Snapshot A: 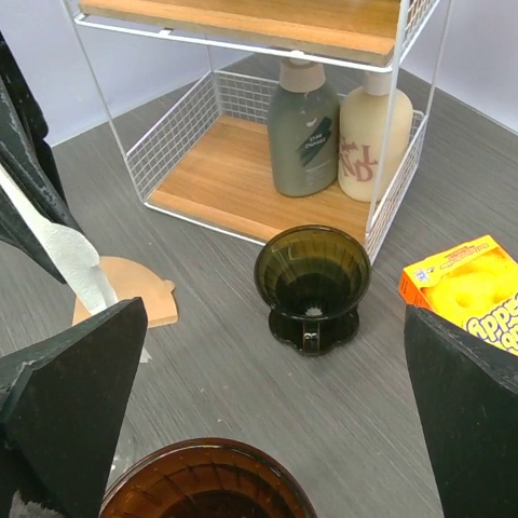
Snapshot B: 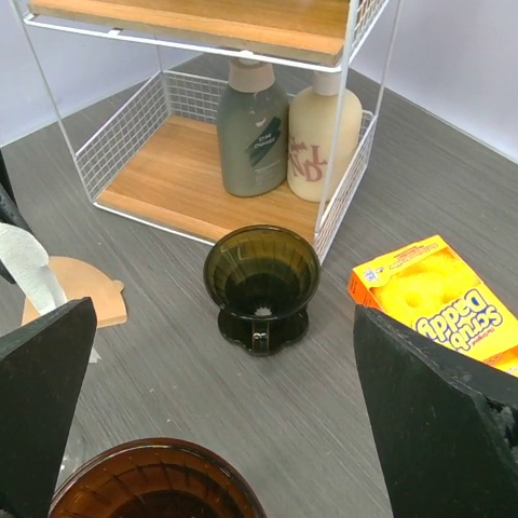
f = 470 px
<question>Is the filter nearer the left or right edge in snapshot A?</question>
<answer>Left.</answer>
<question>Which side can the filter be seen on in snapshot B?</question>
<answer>Left.</answer>
